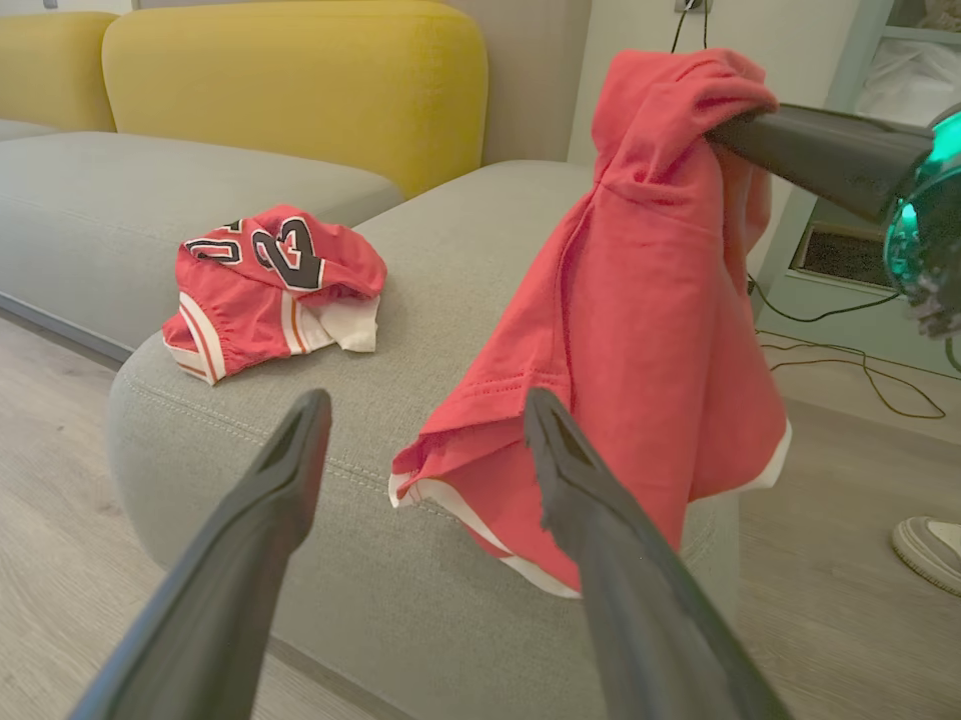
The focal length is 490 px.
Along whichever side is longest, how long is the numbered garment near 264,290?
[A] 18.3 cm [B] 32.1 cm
A
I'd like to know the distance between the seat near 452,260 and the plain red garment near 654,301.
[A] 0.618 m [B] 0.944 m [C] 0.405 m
C
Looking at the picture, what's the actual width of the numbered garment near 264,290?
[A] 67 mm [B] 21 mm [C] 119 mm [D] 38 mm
C
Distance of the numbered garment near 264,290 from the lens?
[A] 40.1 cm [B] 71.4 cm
A
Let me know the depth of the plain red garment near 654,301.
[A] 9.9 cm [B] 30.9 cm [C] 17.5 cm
C
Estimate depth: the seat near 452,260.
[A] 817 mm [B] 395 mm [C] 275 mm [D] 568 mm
D
